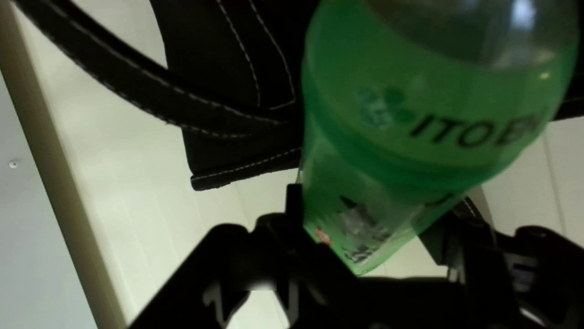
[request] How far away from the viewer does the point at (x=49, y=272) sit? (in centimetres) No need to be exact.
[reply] It's 59 centimetres away.
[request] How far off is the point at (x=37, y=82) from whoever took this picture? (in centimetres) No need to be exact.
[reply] Maybe 57 centimetres.
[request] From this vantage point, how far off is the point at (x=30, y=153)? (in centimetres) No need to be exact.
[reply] I'd estimate 59 centimetres.
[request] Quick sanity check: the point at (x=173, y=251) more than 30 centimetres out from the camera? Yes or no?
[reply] Yes.
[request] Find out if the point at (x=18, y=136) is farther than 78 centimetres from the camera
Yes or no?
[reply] No.
